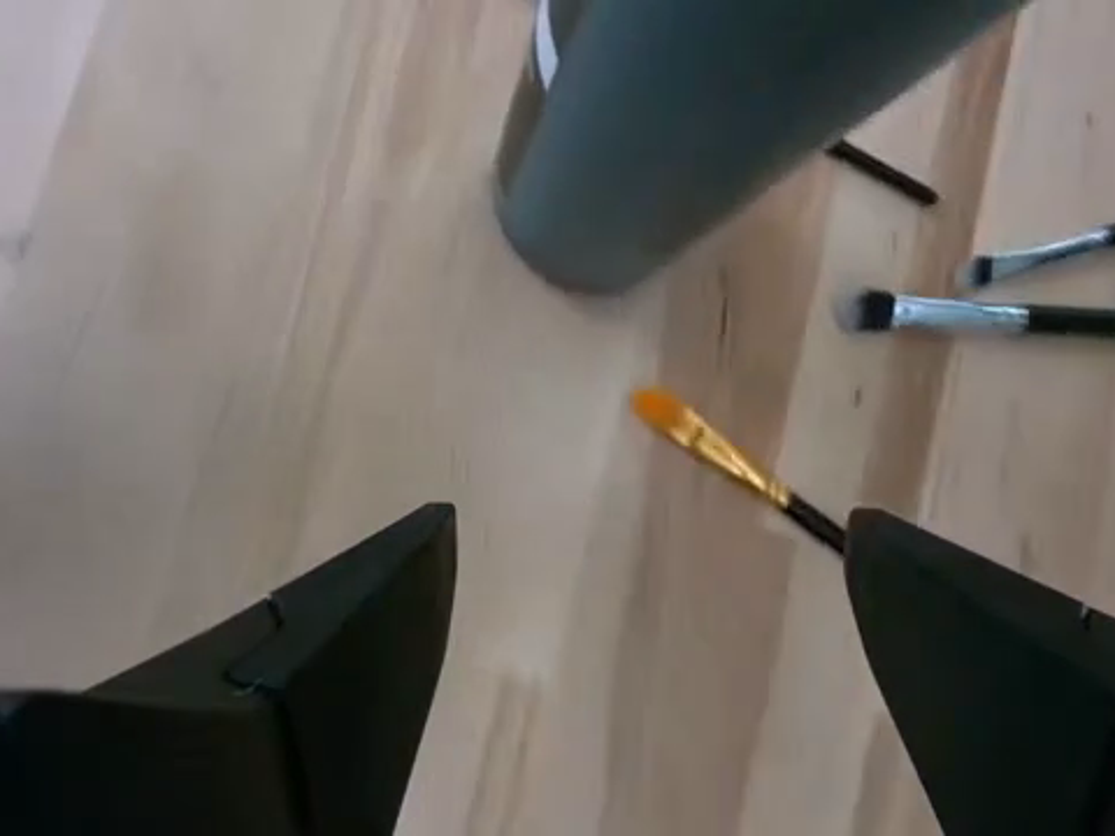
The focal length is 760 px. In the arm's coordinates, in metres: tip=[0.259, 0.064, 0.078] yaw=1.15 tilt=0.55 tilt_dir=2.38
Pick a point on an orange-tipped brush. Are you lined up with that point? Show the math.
Orange-tipped brush: at (658, 405)
Going straight down, the gripper lands at: (570, 553)
Offset right in the image ≈ 0.021 m
Offset up in the image ≈ 0.036 m
Image right, in the arm's axes = (cos(yaw), sin(yaw)) = (cos(1.15), sin(1.15)) = (0.408, 0.913)
Image up, in the arm's axes = (-sin(yaw), cos(yaw)) = (-0.913, 0.408)
Move = offset right × image right + offset up × image up = 0.021 × (0.408, 0.913) + 0.036 × (-0.913, 0.408) = (-0.024, 0.034) m
Goal = tip + move = (0.259, 0.064) + (-0.024, 0.034) = (0.235, 0.098) m
Length of the move = √((-0.024)² + 0.034²) = 0.042 m
Lined up (within 0.02 m)? 0.042 ≥ 0.02, so no
